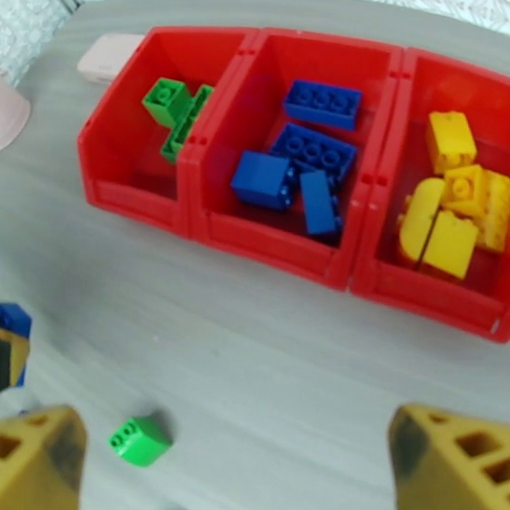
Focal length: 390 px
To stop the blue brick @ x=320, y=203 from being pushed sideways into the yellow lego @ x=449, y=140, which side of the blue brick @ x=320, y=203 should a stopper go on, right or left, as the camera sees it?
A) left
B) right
B)

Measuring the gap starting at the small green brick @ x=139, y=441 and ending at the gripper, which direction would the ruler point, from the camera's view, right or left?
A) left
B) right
B)

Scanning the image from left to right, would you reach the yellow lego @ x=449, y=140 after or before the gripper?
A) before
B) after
B)

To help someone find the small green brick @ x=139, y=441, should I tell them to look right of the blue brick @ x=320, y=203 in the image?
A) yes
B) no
B)

